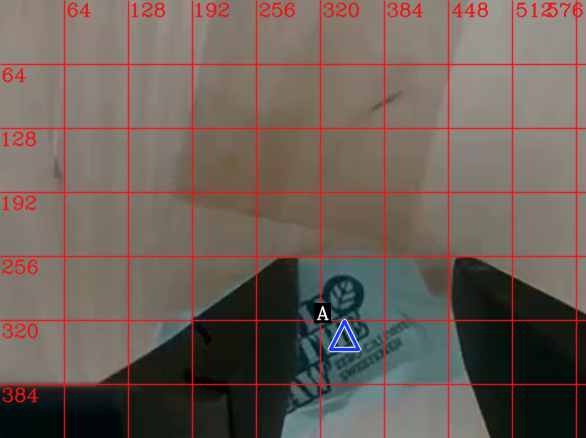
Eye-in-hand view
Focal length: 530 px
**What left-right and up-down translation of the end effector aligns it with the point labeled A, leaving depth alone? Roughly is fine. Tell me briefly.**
Slide 1 cm left and 1 cm down.

